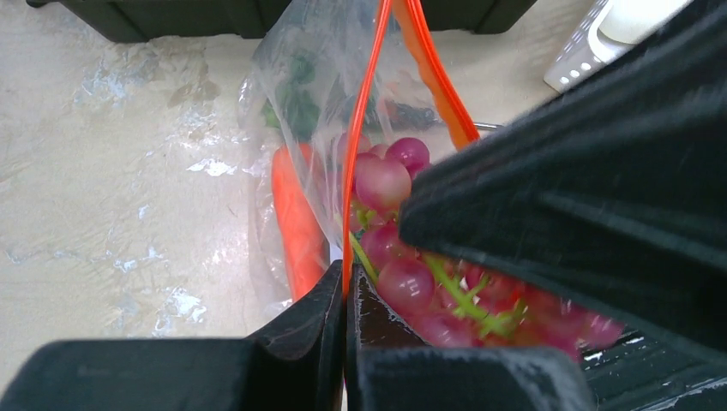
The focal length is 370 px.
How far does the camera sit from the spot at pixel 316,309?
The depth is 92 millimetres.
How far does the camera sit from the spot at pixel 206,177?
The depth is 330 millimetres.
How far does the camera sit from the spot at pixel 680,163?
The depth is 70 millimetres.
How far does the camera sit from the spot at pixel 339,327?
The depth is 92 millimetres.
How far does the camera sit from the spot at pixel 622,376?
The depth is 346 millimetres.
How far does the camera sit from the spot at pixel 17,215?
The depth is 313 millimetres.
